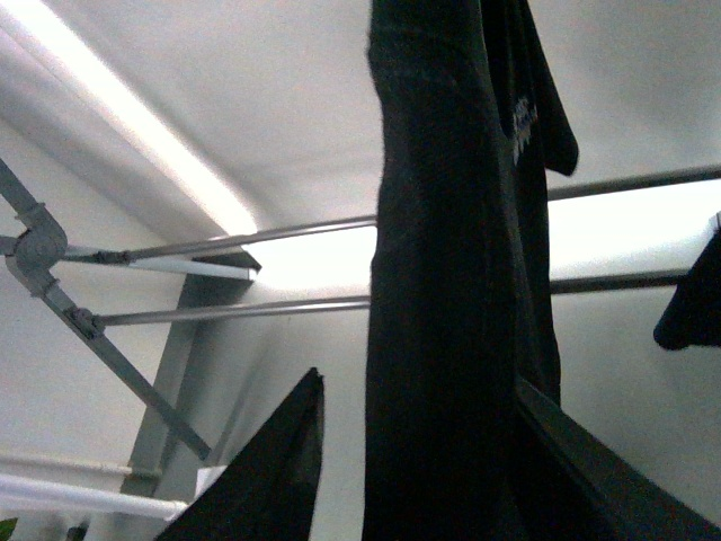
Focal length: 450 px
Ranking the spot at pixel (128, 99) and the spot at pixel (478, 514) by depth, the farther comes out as the spot at pixel (128, 99).
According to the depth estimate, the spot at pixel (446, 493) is 7.7 cm from the camera.
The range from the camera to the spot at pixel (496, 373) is 7.9 cm.
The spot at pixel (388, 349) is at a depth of 8.0 cm.
